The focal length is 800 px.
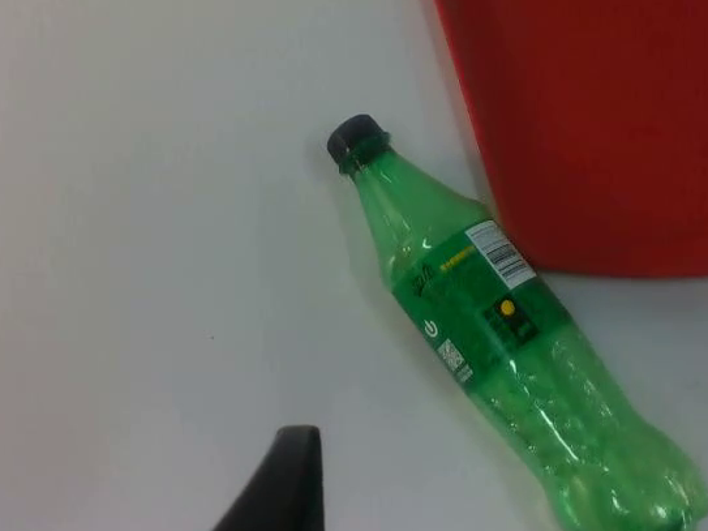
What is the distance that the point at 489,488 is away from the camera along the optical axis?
37.2 centimetres

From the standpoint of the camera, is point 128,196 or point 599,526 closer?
point 599,526

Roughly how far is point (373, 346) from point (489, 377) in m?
0.07

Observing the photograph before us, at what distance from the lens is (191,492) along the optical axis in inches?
14.26

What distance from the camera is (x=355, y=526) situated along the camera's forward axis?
36.2 cm

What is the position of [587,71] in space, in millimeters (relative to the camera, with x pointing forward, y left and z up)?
(458, -133, 110)

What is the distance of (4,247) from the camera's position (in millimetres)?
400

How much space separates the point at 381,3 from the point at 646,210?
0.19m

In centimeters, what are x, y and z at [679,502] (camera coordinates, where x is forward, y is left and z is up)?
(33.2, -13.3, -9.7)

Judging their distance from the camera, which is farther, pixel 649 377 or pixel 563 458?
pixel 649 377

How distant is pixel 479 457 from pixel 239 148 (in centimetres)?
20.1

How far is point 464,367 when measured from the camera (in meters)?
0.35

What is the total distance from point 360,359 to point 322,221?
0.08 metres

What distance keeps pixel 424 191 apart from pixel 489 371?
9.2 cm

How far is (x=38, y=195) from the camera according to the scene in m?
0.41

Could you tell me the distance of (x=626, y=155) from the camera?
17.30 inches

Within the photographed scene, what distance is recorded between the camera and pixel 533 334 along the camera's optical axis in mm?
340

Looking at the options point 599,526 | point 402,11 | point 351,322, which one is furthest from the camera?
point 402,11

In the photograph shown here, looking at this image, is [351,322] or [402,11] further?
[402,11]

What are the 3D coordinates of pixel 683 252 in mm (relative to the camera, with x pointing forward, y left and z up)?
(412, -168, 7)

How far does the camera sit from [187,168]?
42.2cm

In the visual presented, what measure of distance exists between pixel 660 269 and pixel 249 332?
20.6 cm

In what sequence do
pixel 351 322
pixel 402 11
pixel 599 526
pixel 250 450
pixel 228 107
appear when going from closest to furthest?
pixel 599 526 → pixel 250 450 → pixel 351 322 → pixel 228 107 → pixel 402 11
